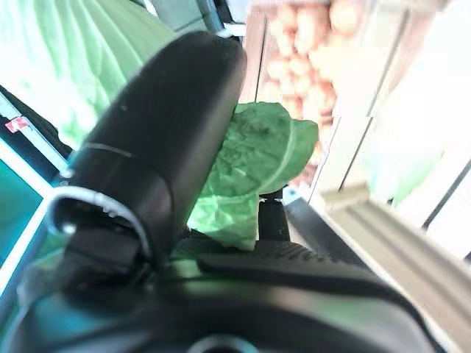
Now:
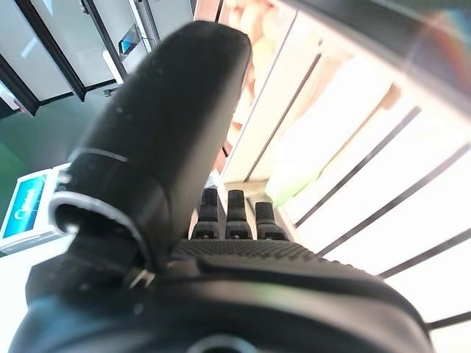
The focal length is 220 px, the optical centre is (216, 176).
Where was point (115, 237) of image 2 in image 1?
on the gripper
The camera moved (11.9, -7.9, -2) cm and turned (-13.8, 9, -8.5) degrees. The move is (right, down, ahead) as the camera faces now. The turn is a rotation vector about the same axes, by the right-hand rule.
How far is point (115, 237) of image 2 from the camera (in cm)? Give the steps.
Same point in image 1: it moves with the camera, so can't triangulate
Estimated depth: about 5.5 cm
